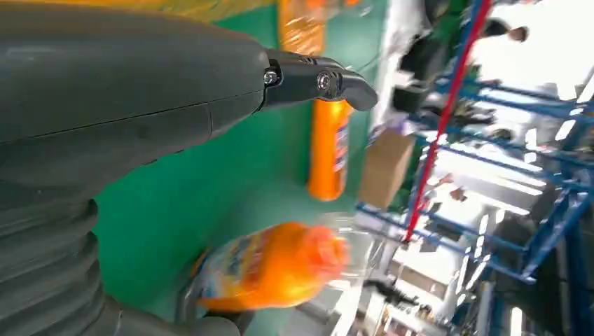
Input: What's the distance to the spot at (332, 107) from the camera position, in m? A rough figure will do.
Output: Approx. 0.55 meters.
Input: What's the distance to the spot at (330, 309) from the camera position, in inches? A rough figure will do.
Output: Approx. 66 inches.
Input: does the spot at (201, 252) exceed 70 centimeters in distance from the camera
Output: No.
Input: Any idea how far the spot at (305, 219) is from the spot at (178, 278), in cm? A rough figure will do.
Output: Approx. 38 centimeters.
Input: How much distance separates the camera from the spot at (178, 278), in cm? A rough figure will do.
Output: Approx. 40 centimeters.
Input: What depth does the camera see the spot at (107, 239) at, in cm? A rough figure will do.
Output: Approx. 29 centimeters.
